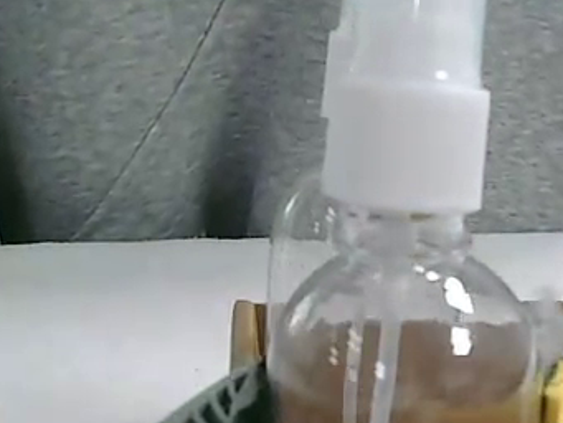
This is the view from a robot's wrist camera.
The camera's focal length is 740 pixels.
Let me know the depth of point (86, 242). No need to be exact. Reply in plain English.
0.42m, roughly.
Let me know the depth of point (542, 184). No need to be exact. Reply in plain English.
0.42m, roughly.
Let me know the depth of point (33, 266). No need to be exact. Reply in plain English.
0.37m, roughly.
